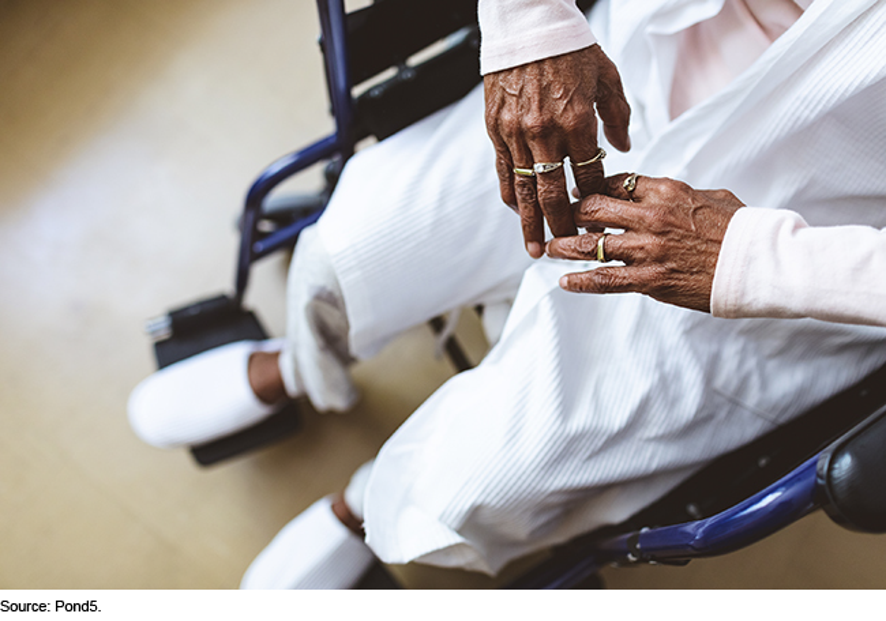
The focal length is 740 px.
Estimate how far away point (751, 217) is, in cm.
47.5
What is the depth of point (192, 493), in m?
0.93
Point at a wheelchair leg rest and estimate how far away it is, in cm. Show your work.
Pixel: (211, 335)
Endpoints: (194, 304), (255, 448)
Apparent span = √((255 - 194)² + (448 - 304)²) = 156 px
Real span ≈ 19.0 cm
Depth = focal length · real span / apparent span = 740 · 19.0 / 156 = 90.1 cm
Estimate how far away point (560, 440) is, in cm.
54.5
